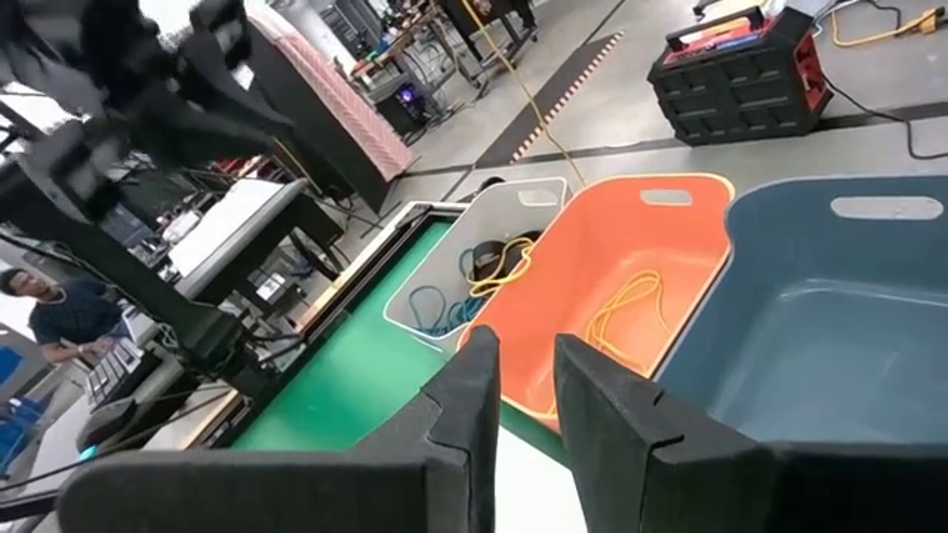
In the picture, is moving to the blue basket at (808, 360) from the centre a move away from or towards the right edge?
towards
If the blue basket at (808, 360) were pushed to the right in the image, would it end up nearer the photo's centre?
no
